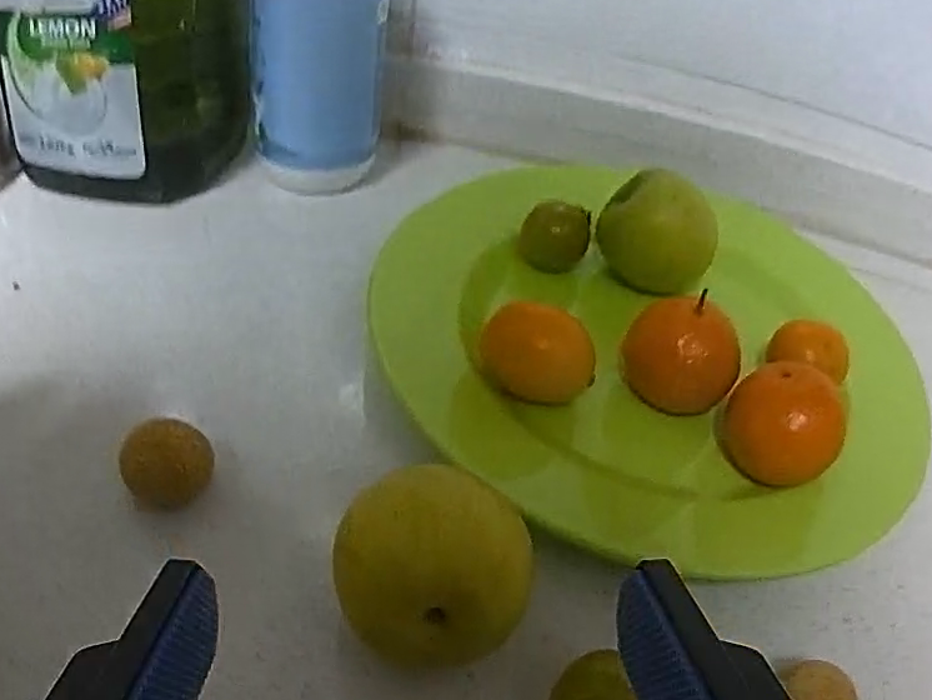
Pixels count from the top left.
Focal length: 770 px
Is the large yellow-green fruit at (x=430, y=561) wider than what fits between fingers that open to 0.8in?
yep
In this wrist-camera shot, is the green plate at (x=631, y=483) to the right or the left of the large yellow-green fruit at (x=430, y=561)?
right
